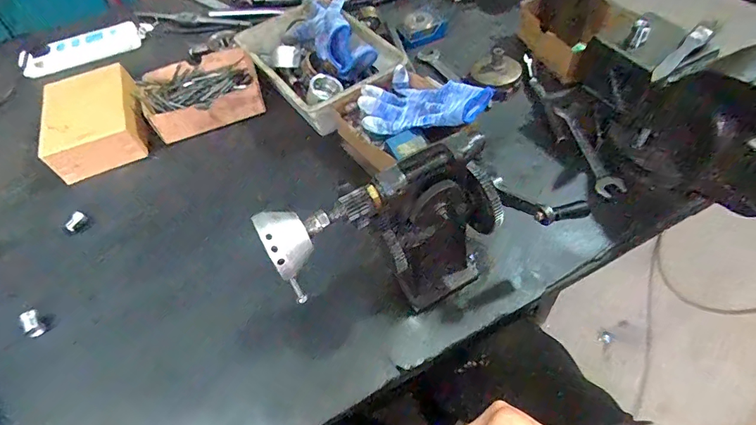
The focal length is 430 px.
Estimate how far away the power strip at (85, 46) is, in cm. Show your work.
Opposite edges: (20, 67), (153, 27)
True size ≈ 25.8 cm
Size in pixels = √((153 - 20)² + (67 - 27)²) = 139 px
Depth = focal length · true size / size in pixels = 430 · 25.8 / 139 = 79.8 cm
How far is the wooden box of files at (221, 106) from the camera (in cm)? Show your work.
Opposite edges: (142, 113), (257, 76)
True size ≈ 18.7 cm
Size in pixels = √((257 - 142)² + (113 - 76)²) = 121 px
Depth = focal length · true size / size in pixels = 430 · 18.7 / 121 = 66.5 cm
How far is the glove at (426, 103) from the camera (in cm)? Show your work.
Opposite edges: (359, 110), (494, 90)
True size ≈ 18.2 cm
Size in pixels = √((494 - 359)² + (110 - 90)²) = 136 px
Depth = focal length · true size / size in pixels = 430 · 18.2 / 136 = 57.5 cm
